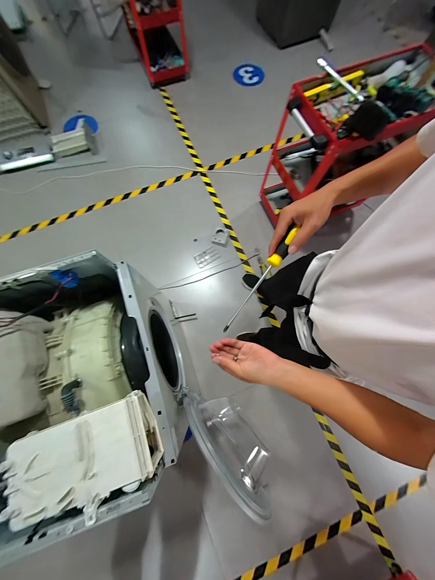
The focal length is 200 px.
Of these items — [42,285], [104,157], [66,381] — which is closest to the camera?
[66,381]

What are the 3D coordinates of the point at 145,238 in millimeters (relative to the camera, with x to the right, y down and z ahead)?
(-550, -394, 1503)

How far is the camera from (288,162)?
1126 mm

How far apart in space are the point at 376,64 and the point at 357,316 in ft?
3.960

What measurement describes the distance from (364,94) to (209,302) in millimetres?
1208

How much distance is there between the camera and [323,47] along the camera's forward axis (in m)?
1.743

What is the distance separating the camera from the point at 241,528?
103.0 centimetres

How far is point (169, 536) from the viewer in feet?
3.279

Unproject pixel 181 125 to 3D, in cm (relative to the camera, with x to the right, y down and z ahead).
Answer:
(-29.6, -136.3, 163.0)

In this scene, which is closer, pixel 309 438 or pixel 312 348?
pixel 312 348

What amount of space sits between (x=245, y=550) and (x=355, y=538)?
0.594 metres

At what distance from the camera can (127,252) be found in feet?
4.842

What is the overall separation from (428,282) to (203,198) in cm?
146.2

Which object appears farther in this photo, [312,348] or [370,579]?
[370,579]

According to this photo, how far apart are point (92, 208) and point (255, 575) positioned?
233.9 centimetres

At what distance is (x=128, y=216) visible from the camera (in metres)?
1.462

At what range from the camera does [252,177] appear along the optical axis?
150.2cm

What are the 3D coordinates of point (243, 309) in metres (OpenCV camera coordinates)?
(0.178, 0.131, 1.337)

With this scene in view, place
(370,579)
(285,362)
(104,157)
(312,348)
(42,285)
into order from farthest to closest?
(104,157)
(370,579)
(42,285)
(312,348)
(285,362)

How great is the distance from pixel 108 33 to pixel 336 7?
1.893m

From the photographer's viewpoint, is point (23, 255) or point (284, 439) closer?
point (284, 439)

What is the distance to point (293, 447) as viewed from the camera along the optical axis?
3.957ft

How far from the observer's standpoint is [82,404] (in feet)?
1.688
